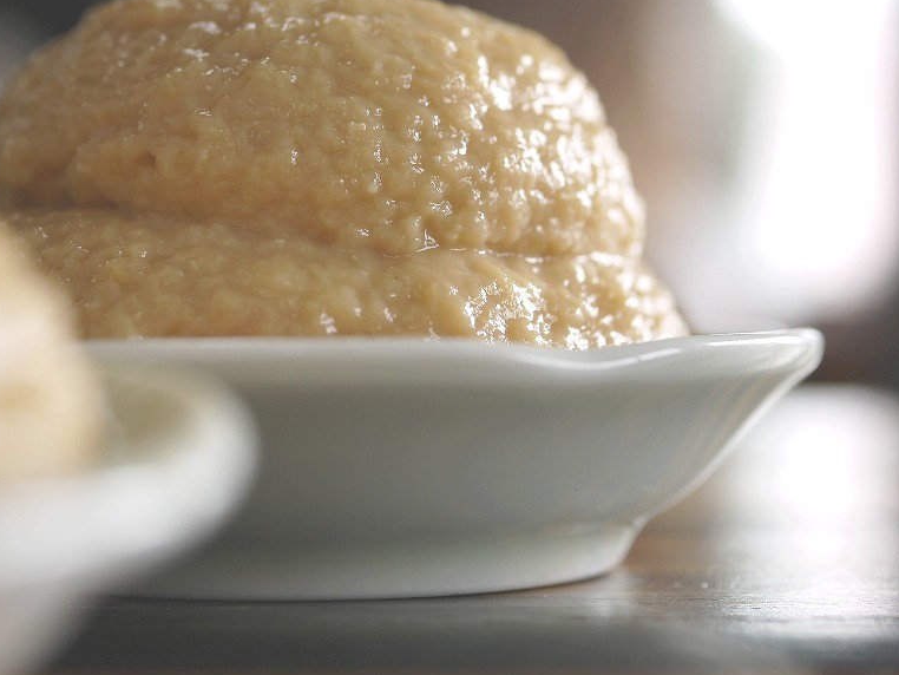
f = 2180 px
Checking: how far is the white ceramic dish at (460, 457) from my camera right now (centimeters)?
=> 25.9 centimeters.
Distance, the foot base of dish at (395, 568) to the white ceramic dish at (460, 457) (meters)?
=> 0.022 meters.
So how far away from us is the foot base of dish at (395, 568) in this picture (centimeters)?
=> 27.3 centimeters.
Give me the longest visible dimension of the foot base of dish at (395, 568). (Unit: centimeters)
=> 6.2 centimeters.
